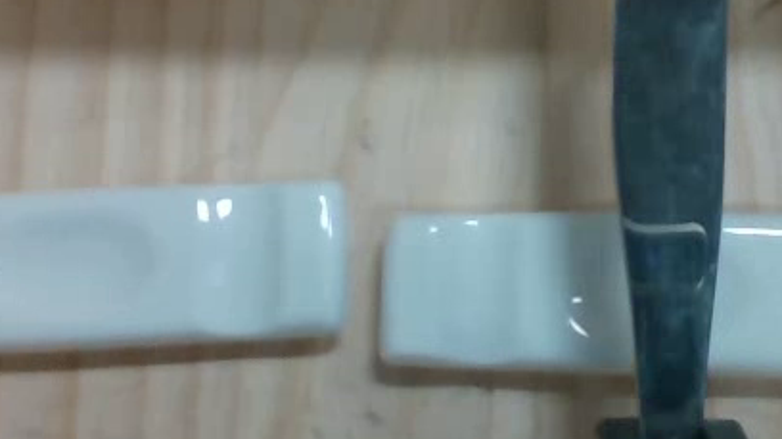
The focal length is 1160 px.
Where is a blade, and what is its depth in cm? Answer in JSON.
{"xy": [671, 37], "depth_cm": 16.5}
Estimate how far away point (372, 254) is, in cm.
25.1
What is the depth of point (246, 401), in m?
0.25
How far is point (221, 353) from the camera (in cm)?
24.9
